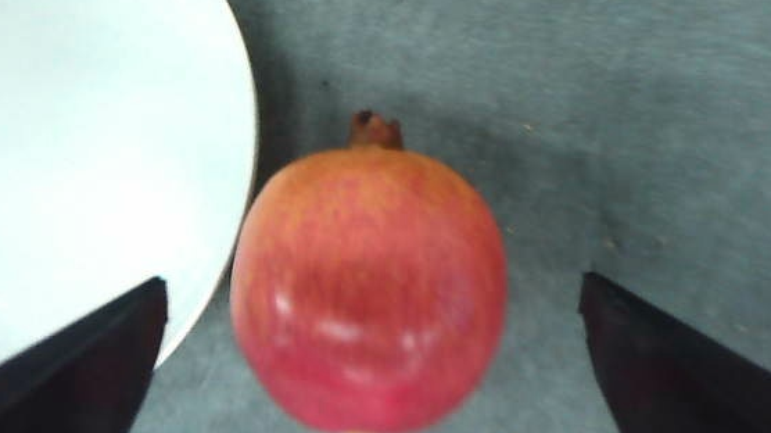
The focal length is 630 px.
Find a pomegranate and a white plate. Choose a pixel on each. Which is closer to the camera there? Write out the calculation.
Pomegranate: pixel (368, 293), depth ≈ 14.4 cm
White plate: pixel (57, 120), depth ≈ 24.8 cm
Depths: 14.4 < 24.8
Answer: pomegranate
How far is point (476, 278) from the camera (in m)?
0.154
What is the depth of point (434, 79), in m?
0.222
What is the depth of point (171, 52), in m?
0.243
